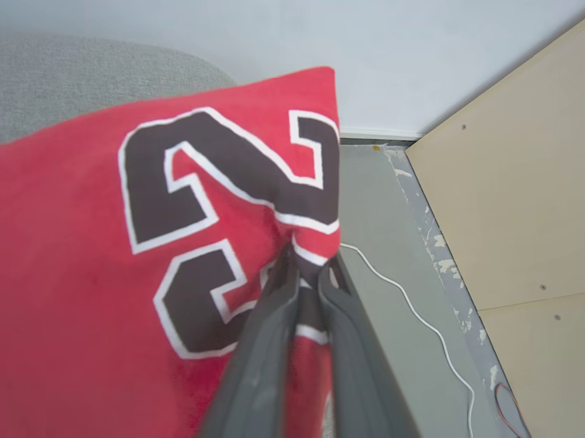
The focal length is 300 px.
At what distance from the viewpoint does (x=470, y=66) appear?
0.645m

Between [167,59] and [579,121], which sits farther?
[579,121]

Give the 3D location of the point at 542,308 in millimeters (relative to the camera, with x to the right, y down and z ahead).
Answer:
(719, 255, 772)

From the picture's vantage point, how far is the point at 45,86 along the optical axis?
0.788 feet

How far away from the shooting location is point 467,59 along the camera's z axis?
0.619 m

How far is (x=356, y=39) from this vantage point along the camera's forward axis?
1.659 feet

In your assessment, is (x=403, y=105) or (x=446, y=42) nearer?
(x=446, y=42)

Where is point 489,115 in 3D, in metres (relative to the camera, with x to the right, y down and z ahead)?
(0.526, -0.279, 0.771)

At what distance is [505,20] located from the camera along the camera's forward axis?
536 millimetres

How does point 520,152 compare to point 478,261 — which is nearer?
point 520,152

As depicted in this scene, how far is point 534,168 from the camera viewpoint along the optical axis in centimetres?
71.4

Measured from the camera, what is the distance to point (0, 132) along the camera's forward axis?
0.209 metres

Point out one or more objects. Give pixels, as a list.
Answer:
- printed numeral [160, 206]

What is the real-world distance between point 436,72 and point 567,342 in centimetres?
73.6

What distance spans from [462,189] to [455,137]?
0.157 metres

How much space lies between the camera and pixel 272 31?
45.7 cm

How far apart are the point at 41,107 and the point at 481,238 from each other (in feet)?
3.326

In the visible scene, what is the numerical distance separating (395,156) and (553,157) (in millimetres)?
440
